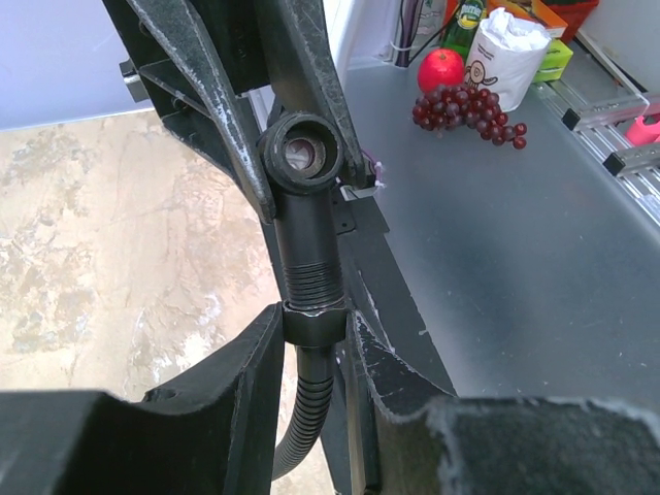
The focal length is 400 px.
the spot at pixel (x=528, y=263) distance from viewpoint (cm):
53
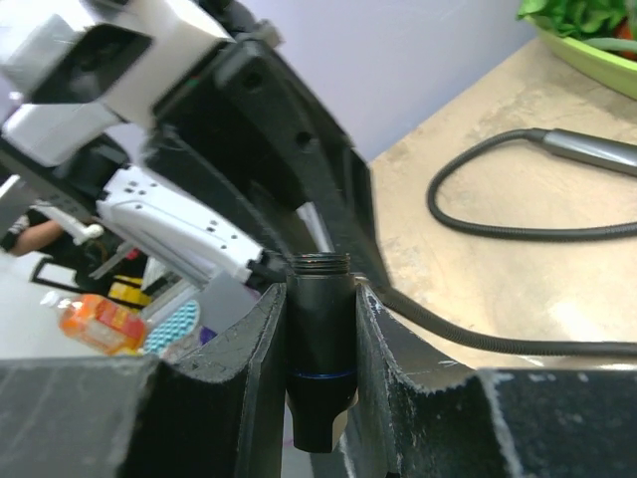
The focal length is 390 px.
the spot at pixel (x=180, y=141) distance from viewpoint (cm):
17
